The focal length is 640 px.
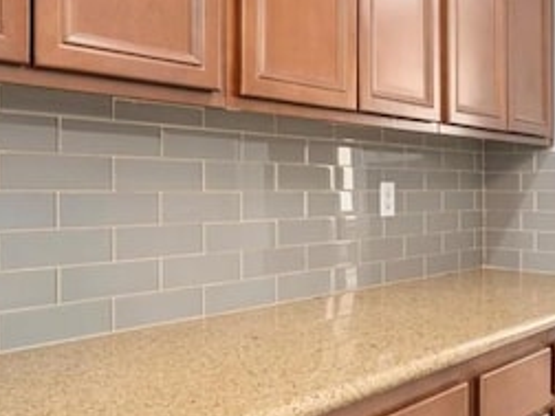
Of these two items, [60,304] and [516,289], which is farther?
[516,289]

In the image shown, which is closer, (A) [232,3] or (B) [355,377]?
(B) [355,377]

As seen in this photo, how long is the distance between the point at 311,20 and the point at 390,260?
91cm

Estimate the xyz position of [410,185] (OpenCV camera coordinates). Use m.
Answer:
(0.46, -0.08, 2.13)

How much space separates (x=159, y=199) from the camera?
1.53m

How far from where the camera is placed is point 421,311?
1.62 m

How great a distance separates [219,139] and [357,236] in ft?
1.87

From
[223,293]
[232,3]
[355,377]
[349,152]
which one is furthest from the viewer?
[349,152]

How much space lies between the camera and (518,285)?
1997 mm

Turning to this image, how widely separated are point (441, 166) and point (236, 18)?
116 cm

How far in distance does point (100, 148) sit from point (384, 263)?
98 cm

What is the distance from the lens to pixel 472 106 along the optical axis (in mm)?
1854

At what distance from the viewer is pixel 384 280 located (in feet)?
6.71

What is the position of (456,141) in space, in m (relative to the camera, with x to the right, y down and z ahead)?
(0.67, -0.25, 2.29)

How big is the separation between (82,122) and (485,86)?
1157 mm

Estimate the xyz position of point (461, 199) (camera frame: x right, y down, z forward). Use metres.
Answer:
(0.70, -0.03, 2.33)

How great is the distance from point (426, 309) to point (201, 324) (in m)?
0.57

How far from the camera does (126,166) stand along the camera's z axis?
1.49 metres

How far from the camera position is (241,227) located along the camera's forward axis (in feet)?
5.52

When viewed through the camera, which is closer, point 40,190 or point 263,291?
point 40,190

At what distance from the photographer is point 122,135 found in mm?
1480

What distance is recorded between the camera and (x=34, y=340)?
1.36 meters

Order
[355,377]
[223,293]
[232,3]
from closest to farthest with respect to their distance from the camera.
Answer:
1. [355,377]
2. [232,3]
3. [223,293]
